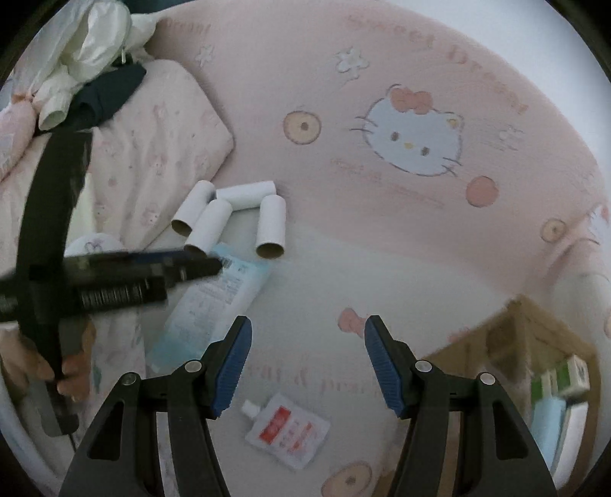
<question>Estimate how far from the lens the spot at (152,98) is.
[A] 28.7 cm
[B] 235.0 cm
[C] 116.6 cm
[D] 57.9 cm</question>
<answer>[A]</answer>
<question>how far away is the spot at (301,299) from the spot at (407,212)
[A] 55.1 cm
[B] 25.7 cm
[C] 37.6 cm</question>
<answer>[B]</answer>
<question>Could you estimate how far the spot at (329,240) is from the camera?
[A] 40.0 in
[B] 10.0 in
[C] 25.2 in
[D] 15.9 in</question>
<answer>[D]</answer>
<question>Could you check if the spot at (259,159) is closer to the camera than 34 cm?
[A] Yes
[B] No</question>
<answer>[B]</answer>
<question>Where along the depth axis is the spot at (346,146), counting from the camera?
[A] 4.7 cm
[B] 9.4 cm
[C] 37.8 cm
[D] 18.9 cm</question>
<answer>[C]</answer>
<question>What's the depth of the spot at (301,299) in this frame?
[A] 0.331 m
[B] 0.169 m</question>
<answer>[A]</answer>
